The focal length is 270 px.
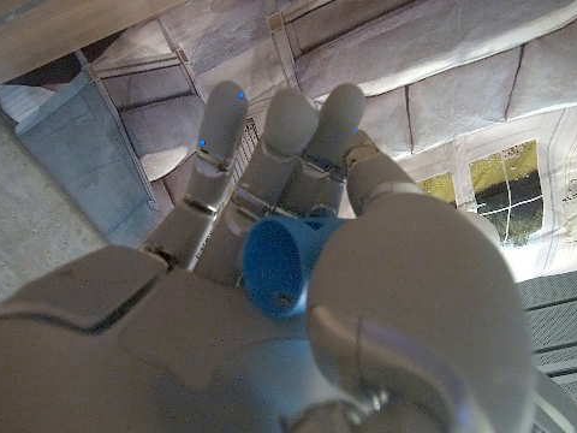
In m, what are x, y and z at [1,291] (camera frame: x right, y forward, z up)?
(-0.542, 0.495, -0.132)

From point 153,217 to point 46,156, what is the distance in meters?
0.25

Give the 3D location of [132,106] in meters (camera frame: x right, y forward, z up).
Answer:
(-0.310, 0.536, 0.202)

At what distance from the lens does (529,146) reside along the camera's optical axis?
1.951 ft

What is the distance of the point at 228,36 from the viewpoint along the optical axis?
19.90 inches

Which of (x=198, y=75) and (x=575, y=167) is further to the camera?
(x=575, y=167)

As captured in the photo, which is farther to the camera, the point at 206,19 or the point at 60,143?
the point at 60,143

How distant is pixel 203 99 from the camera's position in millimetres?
561

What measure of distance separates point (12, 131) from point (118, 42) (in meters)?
0.31

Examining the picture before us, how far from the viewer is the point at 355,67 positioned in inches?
19.93

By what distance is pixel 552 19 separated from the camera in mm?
454

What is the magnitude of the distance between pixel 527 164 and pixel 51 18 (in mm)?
855

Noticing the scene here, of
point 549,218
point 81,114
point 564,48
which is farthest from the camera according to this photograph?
point 549,218

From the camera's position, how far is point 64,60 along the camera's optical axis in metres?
0.51

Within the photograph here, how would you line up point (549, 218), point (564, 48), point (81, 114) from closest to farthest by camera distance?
point (564, 48) → point (81, 114) → point (549, 218)

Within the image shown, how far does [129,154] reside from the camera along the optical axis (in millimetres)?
589

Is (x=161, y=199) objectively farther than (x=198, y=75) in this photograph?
Yes

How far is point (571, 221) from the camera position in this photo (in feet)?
2.12

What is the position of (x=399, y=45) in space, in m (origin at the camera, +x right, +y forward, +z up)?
(0.197, 0.486, 0.280)

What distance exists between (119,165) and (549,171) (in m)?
0.97

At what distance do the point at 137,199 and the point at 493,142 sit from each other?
82.2 centimetres

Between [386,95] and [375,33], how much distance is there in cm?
10.7

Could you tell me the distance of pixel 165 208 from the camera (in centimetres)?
65.8
